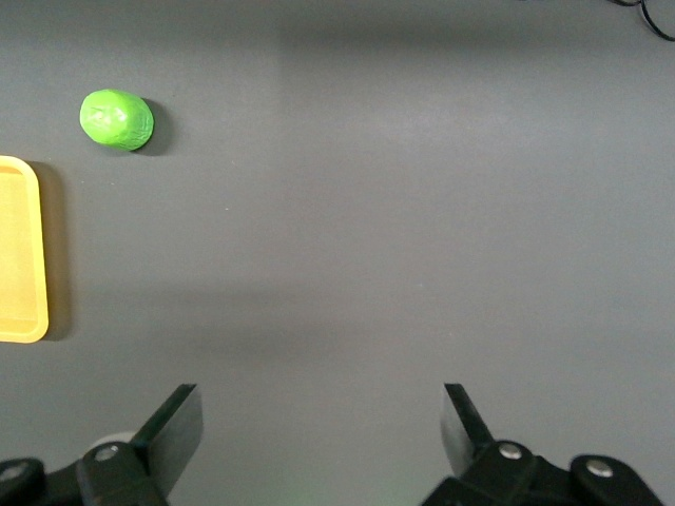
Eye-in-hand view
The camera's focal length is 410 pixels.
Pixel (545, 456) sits 24.4 inches from the camera.
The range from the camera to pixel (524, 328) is 23.0 inches.
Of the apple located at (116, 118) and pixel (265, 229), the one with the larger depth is pixel (265, 229).
